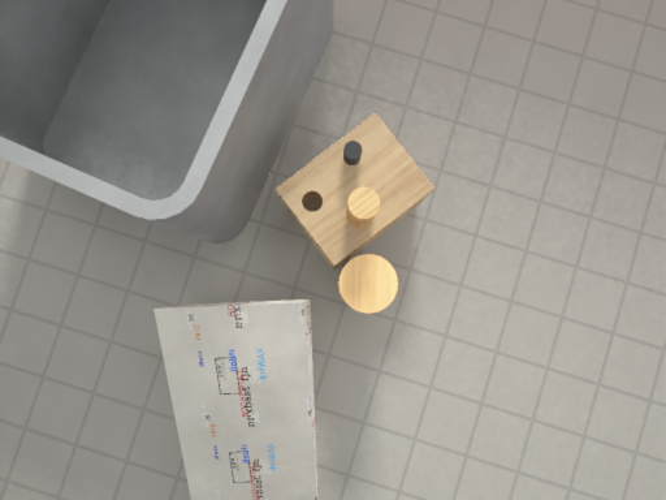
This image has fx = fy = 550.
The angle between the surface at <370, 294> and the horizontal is 0 degrees.
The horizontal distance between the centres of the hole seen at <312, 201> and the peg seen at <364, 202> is 29 millimetres.
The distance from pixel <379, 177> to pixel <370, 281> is 64 millimetres.
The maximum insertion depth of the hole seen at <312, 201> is 24 millimetres.
